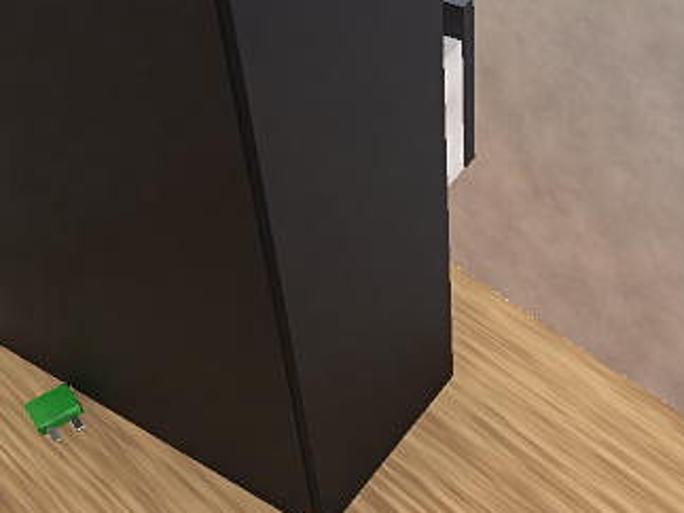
Prompt: Along the viewing direction, how far away is pixel column 18, row 285? I need it in inches.
Response: 38.6 inches

Prompt: Depth to pixel column 386, row 433, please. I need it in inches.
Response: 38.0 inches

Prompt: I'd like the distance from the camera to the plug seen at column 56, row 412. I need it in inches.
Response: 40.4 inches

Prompt: Kindly provide the distance between the plug seen at column 56, row 412 and pixel column 219, row 408. I need it in inches.
Response: 7.8 inches

Prompt: From the camera, how far is pixel column 106, row 372? I need it in inches.
Response: 38.9 inches

Prompt: Which one is closer to the lens, pixel column 22, row 352 or pixel column 219, row 408, in this image?
Response: Pixel column 219, row 408

Prompt: Kindly provide the distance between pixel column 420, row 361 and pixel column 18, row 285. I need it in inches.
Response: 12.8 inches

